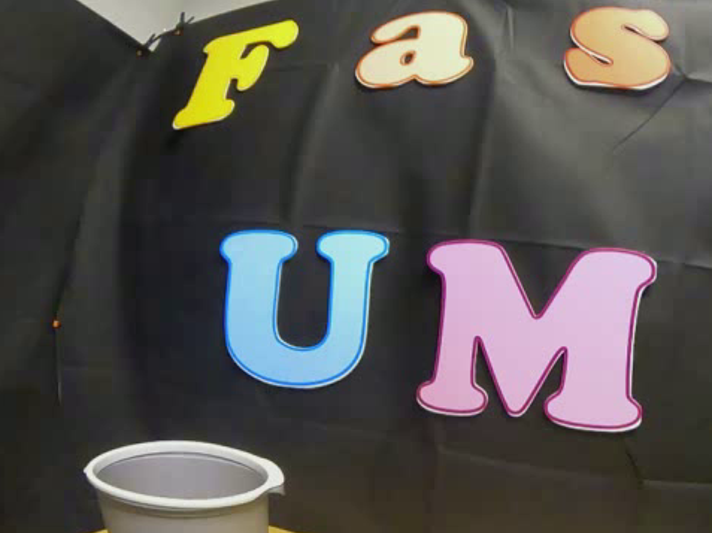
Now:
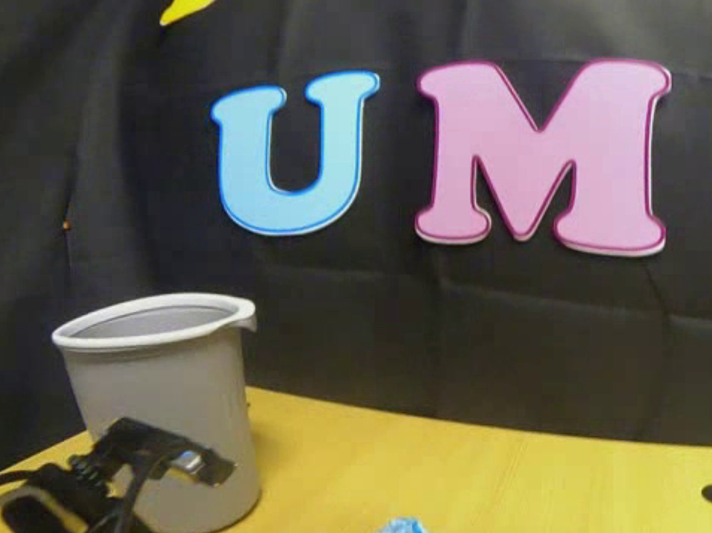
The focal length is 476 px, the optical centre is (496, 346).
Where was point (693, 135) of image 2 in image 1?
[671, 316]
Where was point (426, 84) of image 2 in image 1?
[434, 259]
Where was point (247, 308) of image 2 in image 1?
[274, 473]
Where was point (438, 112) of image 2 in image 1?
[444, 289]
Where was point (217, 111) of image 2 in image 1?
[227, 246]
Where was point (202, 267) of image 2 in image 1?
[199, 400]
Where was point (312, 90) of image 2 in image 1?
[324, 245]
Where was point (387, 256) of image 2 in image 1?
[387, 416]
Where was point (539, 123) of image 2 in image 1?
[537, 309]
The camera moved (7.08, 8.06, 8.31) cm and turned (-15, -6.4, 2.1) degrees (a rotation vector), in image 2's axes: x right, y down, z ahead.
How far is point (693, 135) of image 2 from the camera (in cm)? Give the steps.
In image 1: (671, 316)
Lens distortion: too large to triangulate
Depth by eye ≈ 49.9 cm
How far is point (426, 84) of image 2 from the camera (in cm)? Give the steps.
In image 1: (434, 259)
Lens distortion: too large to triangulate
Depth by eye ≈ 55.1 cm
